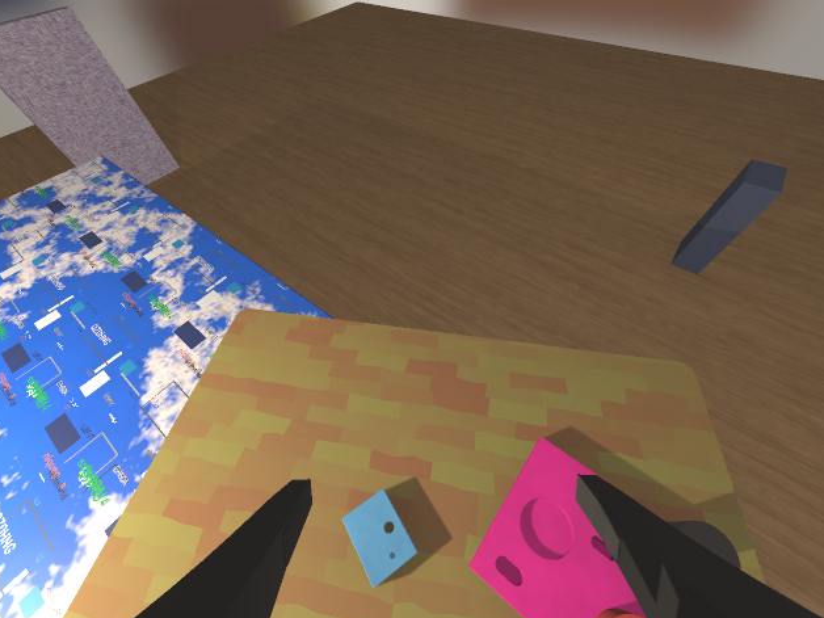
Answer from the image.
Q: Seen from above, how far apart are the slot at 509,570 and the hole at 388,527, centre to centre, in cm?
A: 10.9
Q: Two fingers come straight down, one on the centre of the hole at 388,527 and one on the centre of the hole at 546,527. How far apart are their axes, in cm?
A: 14.3
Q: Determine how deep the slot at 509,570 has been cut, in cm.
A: 0.7
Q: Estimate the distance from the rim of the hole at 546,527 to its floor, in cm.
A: 0.5
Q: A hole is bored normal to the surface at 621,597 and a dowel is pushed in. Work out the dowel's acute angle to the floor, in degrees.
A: 90
